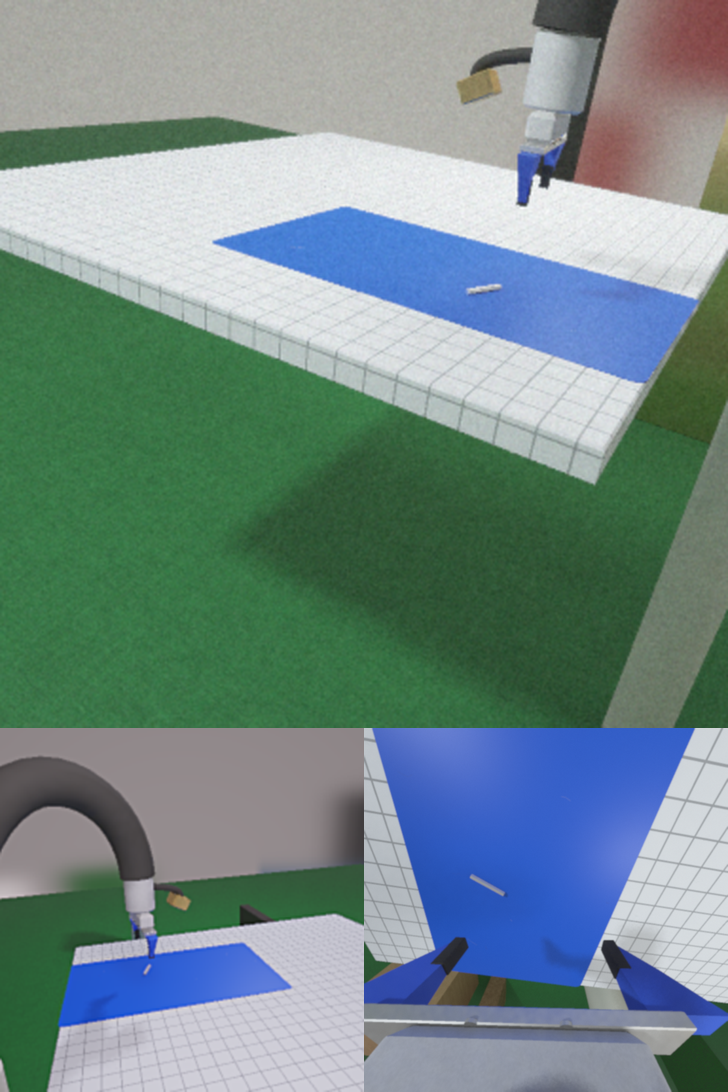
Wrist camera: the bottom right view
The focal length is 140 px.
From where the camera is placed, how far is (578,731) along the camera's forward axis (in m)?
0.110

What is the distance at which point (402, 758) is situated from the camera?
0.120 m

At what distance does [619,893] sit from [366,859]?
30.9 cm

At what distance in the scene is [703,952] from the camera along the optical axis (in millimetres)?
214

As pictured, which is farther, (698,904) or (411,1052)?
(698,904)

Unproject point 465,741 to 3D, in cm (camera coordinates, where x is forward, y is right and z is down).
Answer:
(11.4, -6.7, -14.1)

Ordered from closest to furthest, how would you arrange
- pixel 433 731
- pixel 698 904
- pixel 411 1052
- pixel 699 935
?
pixel 411 1052
pixel 433 731
pixel 698 904
pixel 699 935

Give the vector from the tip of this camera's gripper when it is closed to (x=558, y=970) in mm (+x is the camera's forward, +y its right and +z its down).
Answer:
(139, 31, 81)

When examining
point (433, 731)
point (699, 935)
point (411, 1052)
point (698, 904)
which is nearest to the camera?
point (411, 1052)

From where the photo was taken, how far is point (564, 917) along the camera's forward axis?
190mm

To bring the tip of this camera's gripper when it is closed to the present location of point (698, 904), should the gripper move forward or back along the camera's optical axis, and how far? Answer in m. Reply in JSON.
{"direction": "forward", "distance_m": 0.076}

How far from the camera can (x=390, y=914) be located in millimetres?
197

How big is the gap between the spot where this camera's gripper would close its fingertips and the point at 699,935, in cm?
25.4

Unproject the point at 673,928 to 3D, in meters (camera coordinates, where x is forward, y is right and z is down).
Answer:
(0.195, 0.182, 0.027)

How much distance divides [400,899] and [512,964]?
18.4cm

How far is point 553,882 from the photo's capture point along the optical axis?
6.61 inches

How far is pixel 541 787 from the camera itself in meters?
0.127

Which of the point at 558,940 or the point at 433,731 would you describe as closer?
the point at 433,731

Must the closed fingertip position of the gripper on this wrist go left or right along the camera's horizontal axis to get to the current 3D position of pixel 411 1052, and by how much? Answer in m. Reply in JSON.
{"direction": "left", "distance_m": 0.031}

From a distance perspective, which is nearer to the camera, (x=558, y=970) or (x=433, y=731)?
(x=433, y=731)

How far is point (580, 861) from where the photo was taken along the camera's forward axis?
156 millimetres

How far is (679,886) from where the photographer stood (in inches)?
6.59

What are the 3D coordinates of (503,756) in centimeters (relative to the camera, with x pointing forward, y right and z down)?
(11.8, -3.6, -13.3)

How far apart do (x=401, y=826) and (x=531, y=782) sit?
0.474ft

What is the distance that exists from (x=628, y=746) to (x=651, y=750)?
2.0cm

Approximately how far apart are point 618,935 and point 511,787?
0.221m

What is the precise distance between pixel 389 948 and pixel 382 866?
147 mm
